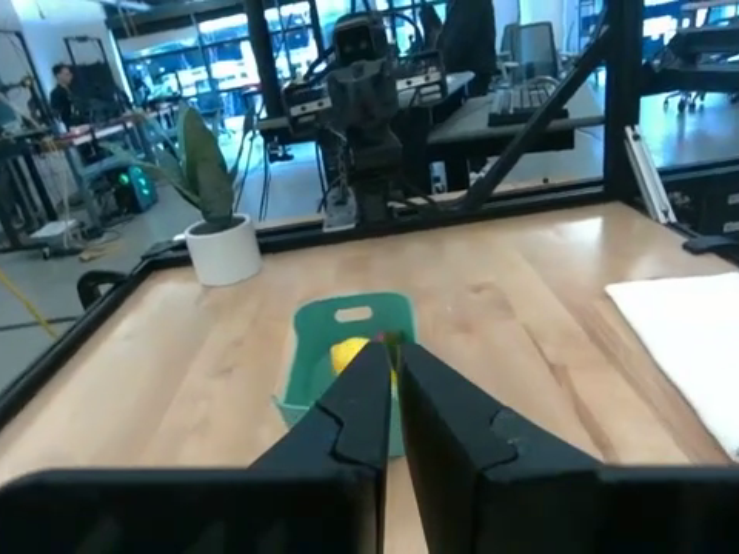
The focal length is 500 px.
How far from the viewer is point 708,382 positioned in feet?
1.165

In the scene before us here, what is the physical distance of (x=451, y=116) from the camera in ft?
4.136

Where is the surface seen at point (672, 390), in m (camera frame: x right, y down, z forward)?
(0.217, 0.081, 0.363)

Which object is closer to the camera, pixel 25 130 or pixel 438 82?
pixel 438 82

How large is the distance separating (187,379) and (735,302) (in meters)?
0.499

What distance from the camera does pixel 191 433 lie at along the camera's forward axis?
1.311ft

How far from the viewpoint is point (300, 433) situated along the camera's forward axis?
66mm

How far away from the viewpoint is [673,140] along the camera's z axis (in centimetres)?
328.3

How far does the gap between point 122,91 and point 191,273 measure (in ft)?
13.926

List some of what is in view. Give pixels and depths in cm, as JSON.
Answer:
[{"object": "tub", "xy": [314, 370], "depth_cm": 43.5}]

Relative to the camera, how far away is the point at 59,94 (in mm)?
3784

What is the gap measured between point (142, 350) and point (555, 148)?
81.8 cm

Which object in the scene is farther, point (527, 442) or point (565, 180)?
point (565, 180)

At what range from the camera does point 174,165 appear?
63.8 cm

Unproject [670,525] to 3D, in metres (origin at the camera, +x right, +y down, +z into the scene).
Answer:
(0.022, 0.018, 0.037)

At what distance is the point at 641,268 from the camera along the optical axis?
53.8 centimetres

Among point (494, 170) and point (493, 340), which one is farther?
point (494, 170)

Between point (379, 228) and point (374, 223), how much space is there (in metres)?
0.012
